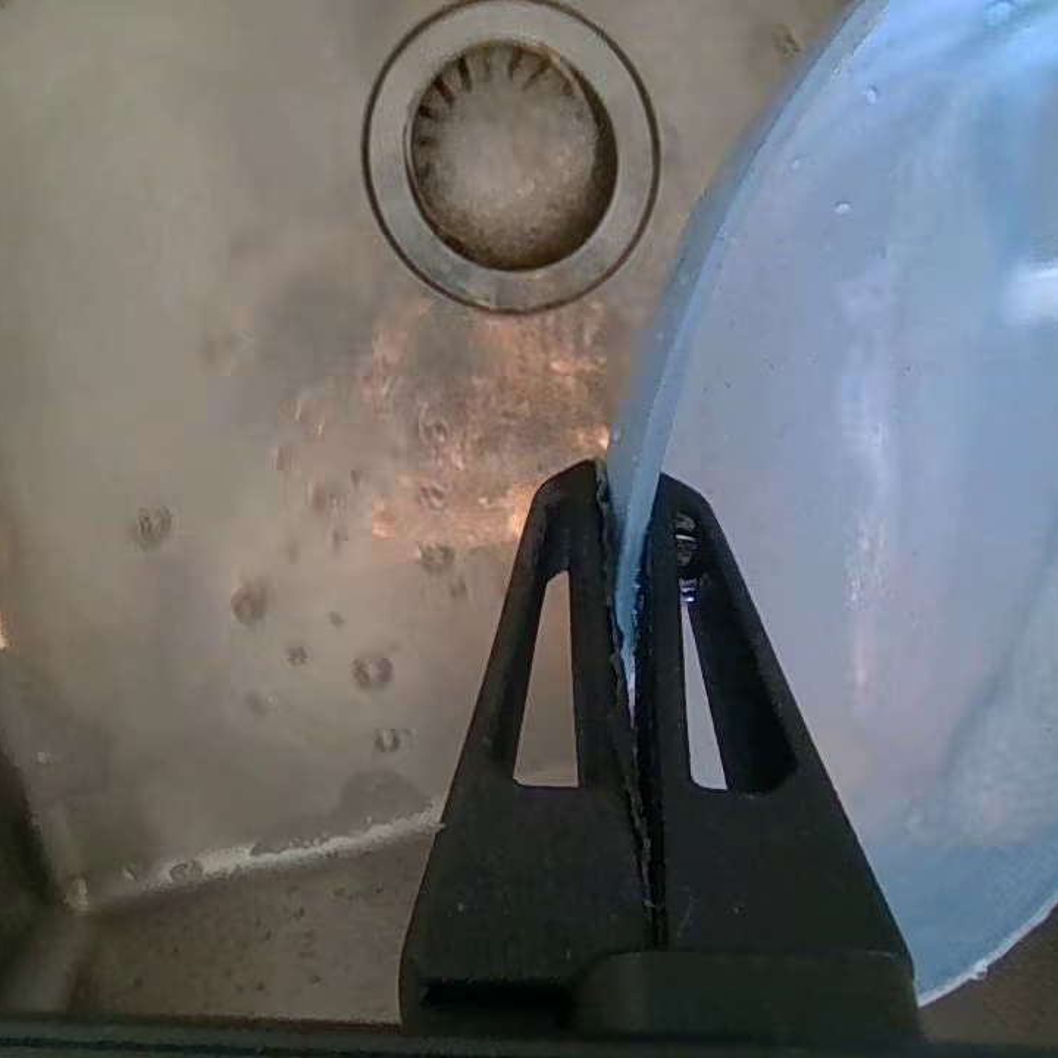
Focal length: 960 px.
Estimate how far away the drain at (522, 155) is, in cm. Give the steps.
True size ≈ 11.6 cm
Edges: (365, 155), (656, 155)
Size in pixels = 656 − 365 = 291 px
Depth = focal length × true size ÷ size in pixels = 960 × 11.6 ÷ 291 = 38.3 cm
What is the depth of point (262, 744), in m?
0.401
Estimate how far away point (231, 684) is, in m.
0.393
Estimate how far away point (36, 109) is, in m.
0.332
